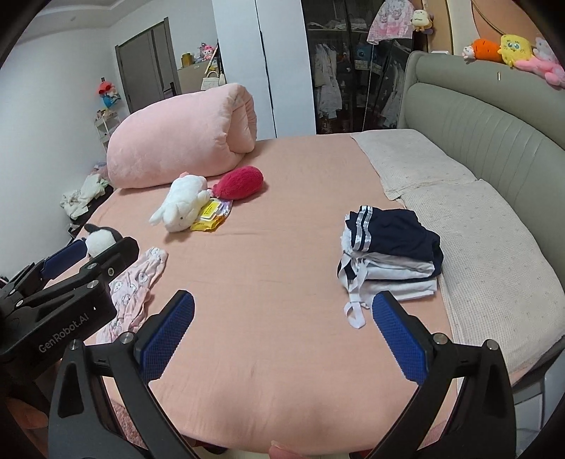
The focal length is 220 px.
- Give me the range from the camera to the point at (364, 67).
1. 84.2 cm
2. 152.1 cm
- 2
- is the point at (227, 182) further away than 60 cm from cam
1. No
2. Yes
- 2
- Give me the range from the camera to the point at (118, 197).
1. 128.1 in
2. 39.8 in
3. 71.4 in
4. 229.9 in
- 2
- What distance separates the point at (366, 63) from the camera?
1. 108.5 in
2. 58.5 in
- 2
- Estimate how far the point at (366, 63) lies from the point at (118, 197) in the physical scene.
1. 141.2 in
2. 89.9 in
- 2
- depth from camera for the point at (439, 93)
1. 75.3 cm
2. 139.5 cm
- 1
